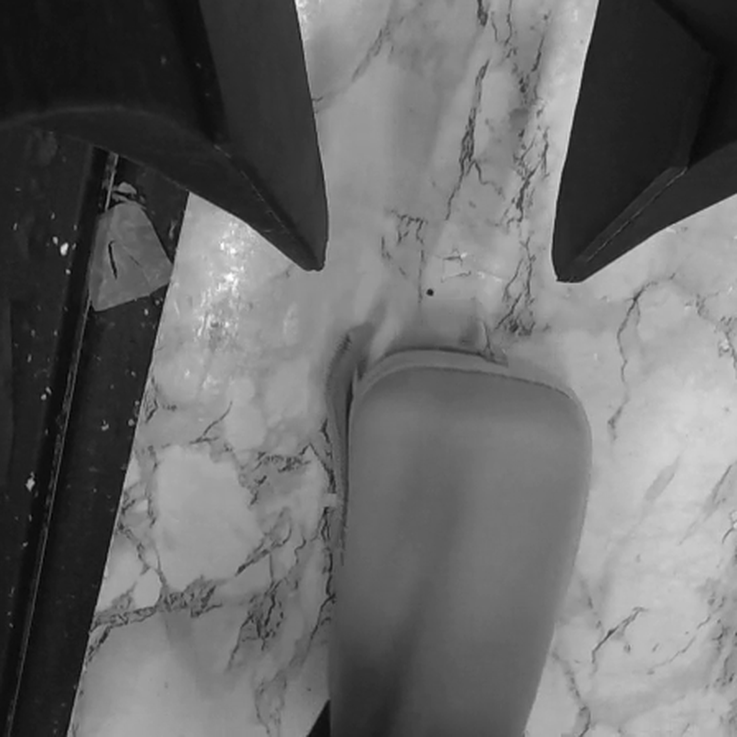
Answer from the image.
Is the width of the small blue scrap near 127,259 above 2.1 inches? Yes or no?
no

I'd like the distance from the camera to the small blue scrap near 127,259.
8.4 inches

